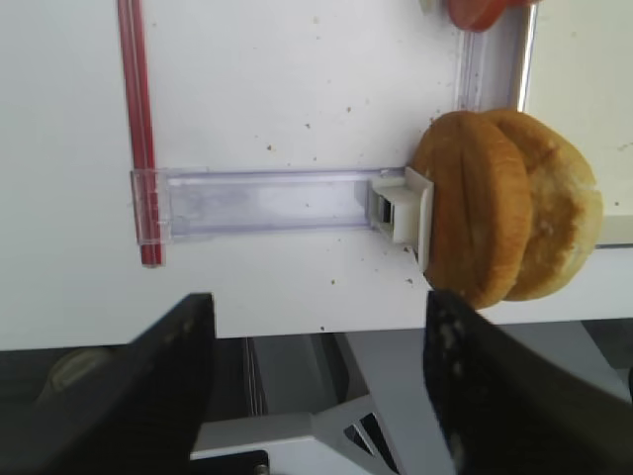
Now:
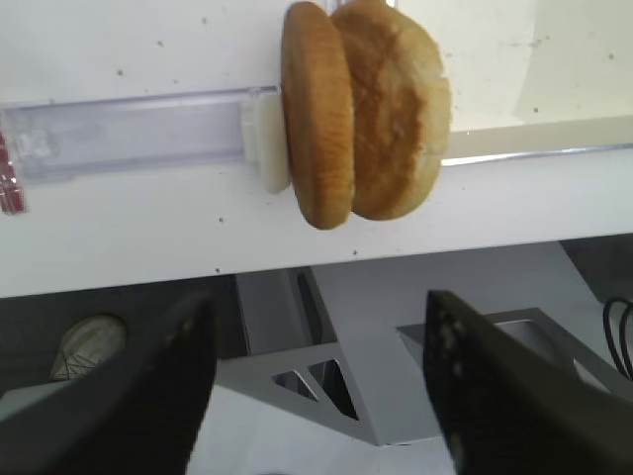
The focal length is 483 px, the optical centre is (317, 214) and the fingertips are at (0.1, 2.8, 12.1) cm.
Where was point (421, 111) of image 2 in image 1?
[576, 217]
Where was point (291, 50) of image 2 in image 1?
[460, 154]
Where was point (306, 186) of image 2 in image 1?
[463, 271]
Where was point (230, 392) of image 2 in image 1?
[322, 445]
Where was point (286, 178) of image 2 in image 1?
[428, 257]
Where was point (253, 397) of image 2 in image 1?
[336, 450]
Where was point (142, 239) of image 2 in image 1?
[262, 297]
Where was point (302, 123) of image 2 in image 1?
[472, 218]
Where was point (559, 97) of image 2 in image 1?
out of view
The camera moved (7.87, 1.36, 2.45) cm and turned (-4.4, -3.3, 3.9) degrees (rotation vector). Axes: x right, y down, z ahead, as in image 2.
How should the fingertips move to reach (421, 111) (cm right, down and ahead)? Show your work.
Match in image 1: (576, 217)
Lens distortion: small
Corrected for the turn = (576, 217) rotated by (4.4, 3.3, -3.9) degrees = (612, 160)
Shift in x = 612 − 421 = 191 px
Pixels from centre = 612 − 317 = 295 px
Depth = (focal length × move right − pixels from centre × move ahead) ÷ shift = (483 × 7.87 − 295 × 2.45) ÷ 191 = (3801.21 − 722.75) ÷ 191 = 3078.46 ÷ 191 = 16.1 cm
Right of the camera = (x − centre x) × depth ÷ focal length = (421 − 317) × 16.1 ÷ 483 = 3.5 cm
Down from the camera = (y − centre y) × depth ÷ focal length = (111 − 214) × 16.1 ÷ 483 = -3.4 cm
Offset = (right, down, depth) − fingertips = (3.5, -3.4, 16.1) − (0.1, 2.8, 12.1) = (3.4, -6.2, 4.0) cm
Would the fingertips close on that exact spot? no
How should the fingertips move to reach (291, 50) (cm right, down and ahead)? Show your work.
Match in image 1: (460, 154)
Lens distortion: small
Corrected for the turn = (460, 154) rotated by (4.4, 3.3, -3.9) degrees = (487, 103)
Shift in x = 487 − 291 = 196 px
Pixels from centre = 487 − 317 = 170 px
Depth = (focal length × move right − pixels from centre × move ahead) ÷ shift = (483 × 7.87 − 170 × 2.45) ÷ 196 = (3801.21 − 416.5) ÷ 196 = 3384.71 ÷ 196 = 17.3 cm
Right of the camera = (x − centre x) × depth ÷ focal length = (291 − 317) × 17.3 ÷ 483 = -0.9 cm
Down from the camera = (y − centre y) × depth ÷ focal length = (50 − 214) × 17.3 ÷ 483 = -5.9 cm
Offset = (right, down, depth) − fingertips = (-0.9, -5.9, 17.3) − (0.1, 2.8, 12.1) = (-1.0, -8.7, 5.2) cm
Would the fingertips close on that exact spot? no
